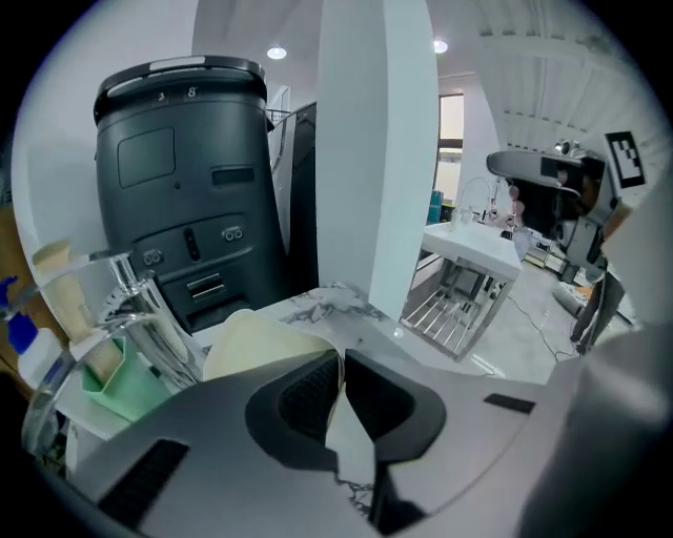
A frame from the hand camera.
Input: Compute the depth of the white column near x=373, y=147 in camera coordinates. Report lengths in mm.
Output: It's about 232mm away.
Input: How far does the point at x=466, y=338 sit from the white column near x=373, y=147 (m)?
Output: About 1.235m.
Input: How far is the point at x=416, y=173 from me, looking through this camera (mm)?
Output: Close to 289mm.
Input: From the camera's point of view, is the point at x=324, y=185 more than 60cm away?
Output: No.
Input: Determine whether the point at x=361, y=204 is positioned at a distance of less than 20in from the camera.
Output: Yes.
